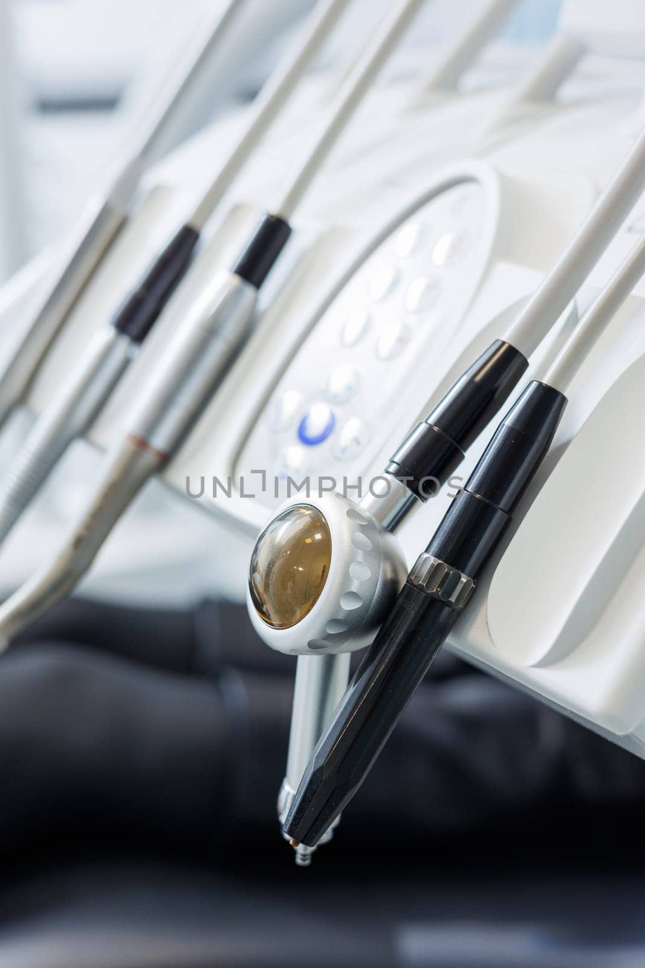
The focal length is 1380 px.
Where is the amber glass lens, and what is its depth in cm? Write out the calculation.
Position in the image: (290, 565)
Edges: (272, 627), (307, 504)
Apparent size = sqrt((307 - 272)**2 + (627 - 504)**2) = 128 px
Physical size ~ 3.5 cm
Distance from the camera = focal length * physical size / apparent size = 1380 * 3.5 / 128 = 37.7 cm
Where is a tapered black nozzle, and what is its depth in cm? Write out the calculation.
Position in the image: (369, 711)
Edges: (296, 840), (433, 599)
Apparent size = sqrt((433 - 296)**2 + (840 - 599)**2) = 277 px
Physical size ~ 7.5 cm
Distance from the camera = focal length * physical size / apparent size = 1380 * 7.5 / 277 = 37.4 cm
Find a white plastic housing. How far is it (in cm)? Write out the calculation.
Position in the image: (343, 585)
Edges: (311, 654), (374, 521)
Apparent size = sqrt((374 - 311)**2 + (654 - 521)**2) = 147 px
Physical size ~ 4.0 cm
Distance from the camera = focal length * physical size / apparent size = 1380 * 4.0 / 147 = 37.6 cm
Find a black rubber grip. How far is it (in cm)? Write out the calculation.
Position in the image: (457, 419)
Edges: (403, 483), (515, 349)
Apparent size = sqrt((515 - 403)**2 + (483 - 349)**2) = 175 px
Physical size ~ 5.0 cm
Distance from the camera = focal length * physical size / apparent size = 1380 * 5.0 / 175 = 39.4 cm
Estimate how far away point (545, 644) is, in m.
0.37
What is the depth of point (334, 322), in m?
0.51
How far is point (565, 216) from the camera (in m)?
0.48
